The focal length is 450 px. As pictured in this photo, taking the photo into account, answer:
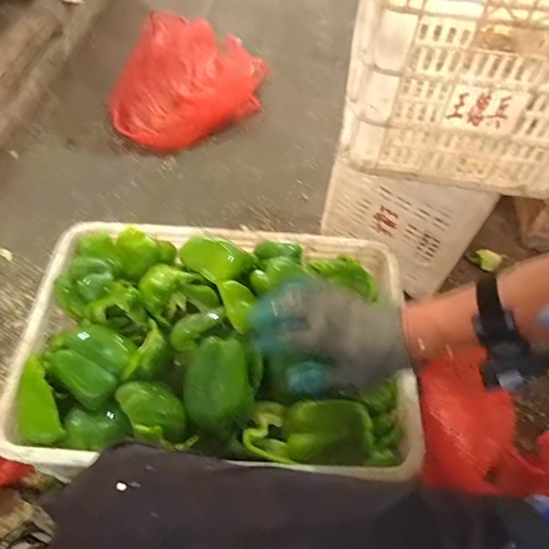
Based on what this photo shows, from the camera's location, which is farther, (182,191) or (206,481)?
(182,191)

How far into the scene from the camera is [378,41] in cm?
54.9

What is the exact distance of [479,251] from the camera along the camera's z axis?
104.4 centimetres

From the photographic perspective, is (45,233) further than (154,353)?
Yes

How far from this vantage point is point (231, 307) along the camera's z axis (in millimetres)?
591

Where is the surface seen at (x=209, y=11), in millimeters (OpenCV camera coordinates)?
(-244, -981, 1690)

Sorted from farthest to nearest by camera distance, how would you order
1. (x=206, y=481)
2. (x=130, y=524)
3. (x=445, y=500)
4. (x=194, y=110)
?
(x=194, y=110) > (x=445, y=500) > (x=206, y=481) > (x=130, y=524)

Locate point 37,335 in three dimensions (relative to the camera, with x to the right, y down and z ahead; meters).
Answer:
(-0.318, 0.082, 0.602)

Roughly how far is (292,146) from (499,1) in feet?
2.565

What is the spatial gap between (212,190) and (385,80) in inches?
23.72

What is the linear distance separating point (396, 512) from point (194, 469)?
18.0 cm

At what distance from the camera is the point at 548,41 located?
51.7 cm

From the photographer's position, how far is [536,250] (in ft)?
3.394

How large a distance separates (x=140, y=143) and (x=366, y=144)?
2.358 ft

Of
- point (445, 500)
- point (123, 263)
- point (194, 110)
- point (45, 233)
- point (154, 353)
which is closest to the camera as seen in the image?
point (445, 500)

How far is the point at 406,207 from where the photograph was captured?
0.825 m

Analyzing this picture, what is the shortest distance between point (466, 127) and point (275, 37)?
37.83 inches

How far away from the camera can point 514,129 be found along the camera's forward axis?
617 millimetres

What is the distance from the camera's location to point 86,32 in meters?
1.364

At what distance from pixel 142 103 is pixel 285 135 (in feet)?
1.323

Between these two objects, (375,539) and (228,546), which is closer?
(228,546)

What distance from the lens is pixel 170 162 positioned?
116.7cm

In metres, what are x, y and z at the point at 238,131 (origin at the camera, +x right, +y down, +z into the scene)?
(-0.099, -0.394, 1.245)
